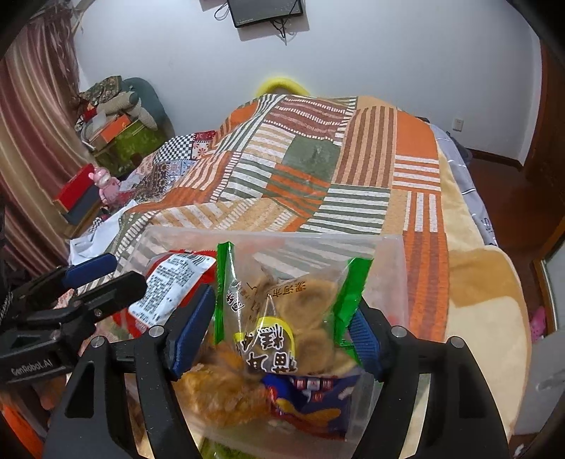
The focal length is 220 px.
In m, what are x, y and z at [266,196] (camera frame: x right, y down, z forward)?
(-0.020, -0.075, 0.420)

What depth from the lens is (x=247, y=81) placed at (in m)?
1.143

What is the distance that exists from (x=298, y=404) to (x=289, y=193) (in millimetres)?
368

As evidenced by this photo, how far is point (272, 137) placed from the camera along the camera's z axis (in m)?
0.450

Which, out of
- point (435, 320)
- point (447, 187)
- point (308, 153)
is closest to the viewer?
point (435, 320)

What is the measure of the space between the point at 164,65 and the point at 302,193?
5.010 ft

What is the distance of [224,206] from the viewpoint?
0.353 metres

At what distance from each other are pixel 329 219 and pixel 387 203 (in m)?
0.106

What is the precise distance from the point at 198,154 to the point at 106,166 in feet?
3.341

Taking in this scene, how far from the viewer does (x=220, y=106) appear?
130.3cm

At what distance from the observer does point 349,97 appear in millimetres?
553

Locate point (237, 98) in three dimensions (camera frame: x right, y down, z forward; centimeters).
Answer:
(-26.4, -91.5, 125.0)

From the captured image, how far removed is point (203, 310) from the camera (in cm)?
9.3

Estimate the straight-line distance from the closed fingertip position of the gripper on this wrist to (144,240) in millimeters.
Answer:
172

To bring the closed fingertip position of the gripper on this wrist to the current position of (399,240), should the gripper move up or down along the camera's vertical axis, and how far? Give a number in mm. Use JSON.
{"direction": "up", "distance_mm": 32}

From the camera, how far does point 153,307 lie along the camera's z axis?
143 mm

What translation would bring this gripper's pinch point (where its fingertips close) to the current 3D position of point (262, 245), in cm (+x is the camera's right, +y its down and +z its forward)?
(-1.2, -2.8, 4.5)

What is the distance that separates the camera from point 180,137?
33.99 inches

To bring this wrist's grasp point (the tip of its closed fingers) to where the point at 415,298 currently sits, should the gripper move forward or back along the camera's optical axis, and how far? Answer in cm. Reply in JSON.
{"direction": "forward", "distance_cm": 4.6}

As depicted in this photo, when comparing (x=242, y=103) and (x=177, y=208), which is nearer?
(x=177, y=208)

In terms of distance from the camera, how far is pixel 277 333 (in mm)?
97

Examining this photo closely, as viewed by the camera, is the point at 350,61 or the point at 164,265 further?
the point at 350,61

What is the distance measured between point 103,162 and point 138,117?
42.4 centimetres

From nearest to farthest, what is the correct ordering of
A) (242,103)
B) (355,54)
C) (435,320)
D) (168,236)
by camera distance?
(435,320) → (168,236) → (355,54) → (242,103)

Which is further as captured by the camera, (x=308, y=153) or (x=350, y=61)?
(x=350, y=61)

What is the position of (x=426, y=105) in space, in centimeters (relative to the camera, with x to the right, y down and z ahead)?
(98.6, -85.4, 99.4)
